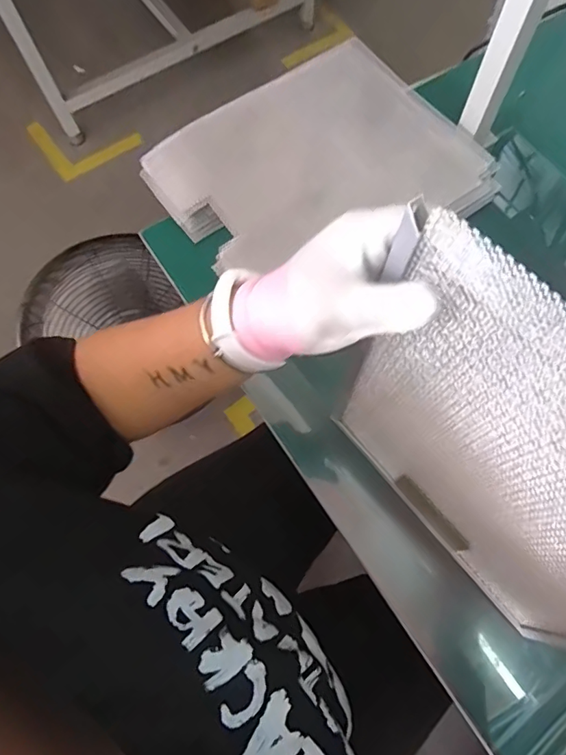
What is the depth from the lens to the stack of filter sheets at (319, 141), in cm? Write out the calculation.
Edge pixels: (191, 240), (437, 110)
Real size across the line of sight ≈ 35.1 cm
Apparent size = √((437 − 191)² + (240 − 110)²) = 278 px
Focal length ≈ 480 px
Distance = focal length × real size ÷ apparent size = 480 × 35.1 ÷ 278 = 60.6 cm
